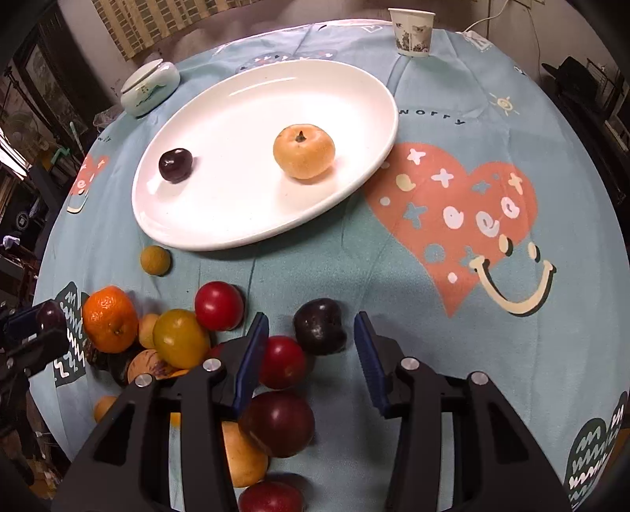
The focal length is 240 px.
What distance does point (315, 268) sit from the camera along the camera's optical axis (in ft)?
0.501

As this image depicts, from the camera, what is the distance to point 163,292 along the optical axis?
0.170 metres

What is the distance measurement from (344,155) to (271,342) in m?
0.143

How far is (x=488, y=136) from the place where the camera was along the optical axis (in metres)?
0.163

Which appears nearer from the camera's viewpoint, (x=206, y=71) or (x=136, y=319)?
(x=136, y=319)

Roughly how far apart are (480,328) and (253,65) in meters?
0.454

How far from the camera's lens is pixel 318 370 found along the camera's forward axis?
13.1 centimetres

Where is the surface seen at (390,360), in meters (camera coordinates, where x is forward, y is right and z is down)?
(0.080, 0.029, 0.038)

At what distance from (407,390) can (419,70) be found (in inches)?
13.67

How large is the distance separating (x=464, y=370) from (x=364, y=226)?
4.48 inches

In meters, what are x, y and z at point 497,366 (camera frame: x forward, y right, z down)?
(0.106, 0.116, 0.068)

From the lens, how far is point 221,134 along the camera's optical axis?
0.731 ft

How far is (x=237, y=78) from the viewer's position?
23.2cm

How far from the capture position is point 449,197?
0.152 m

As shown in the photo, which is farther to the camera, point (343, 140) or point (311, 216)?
point (343, 140)

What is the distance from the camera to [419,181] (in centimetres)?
16.1

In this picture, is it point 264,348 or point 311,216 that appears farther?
point 311,216

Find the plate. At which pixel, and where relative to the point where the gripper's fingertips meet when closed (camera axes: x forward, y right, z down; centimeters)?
(236, 221), offset (4.2, -5.7, -6.3)
